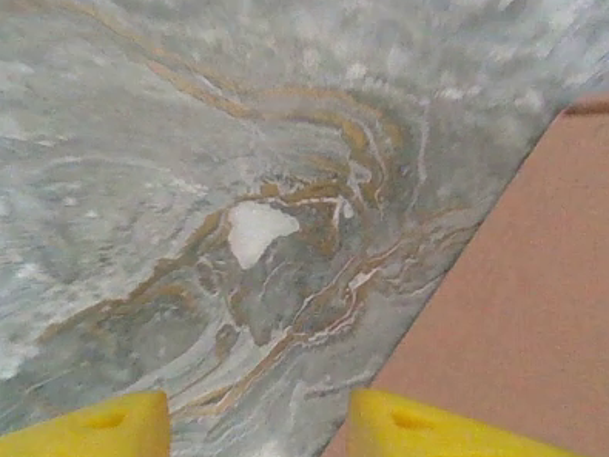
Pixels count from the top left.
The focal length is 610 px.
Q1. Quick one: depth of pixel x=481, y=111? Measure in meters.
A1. 0.202 m

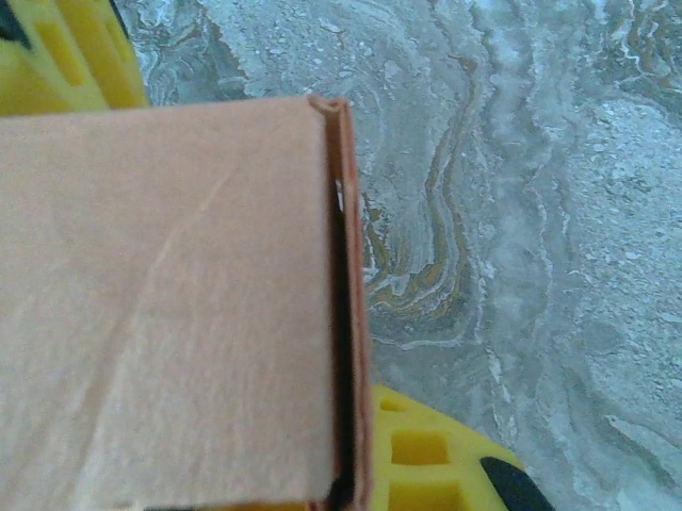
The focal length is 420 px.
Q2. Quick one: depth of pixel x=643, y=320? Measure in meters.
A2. 0.133 m

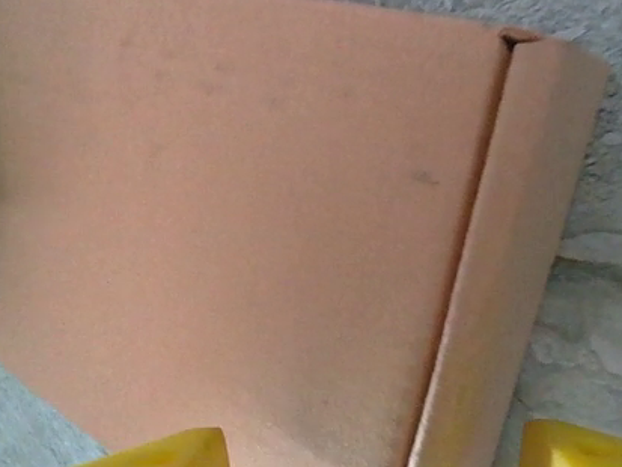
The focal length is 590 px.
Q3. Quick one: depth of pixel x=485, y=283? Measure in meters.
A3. 0.080 m

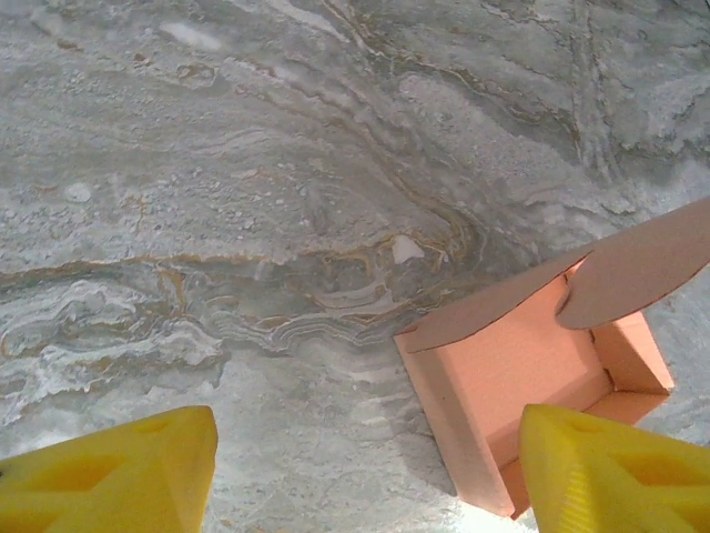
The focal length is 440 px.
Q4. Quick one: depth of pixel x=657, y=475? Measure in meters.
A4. 0.069 m

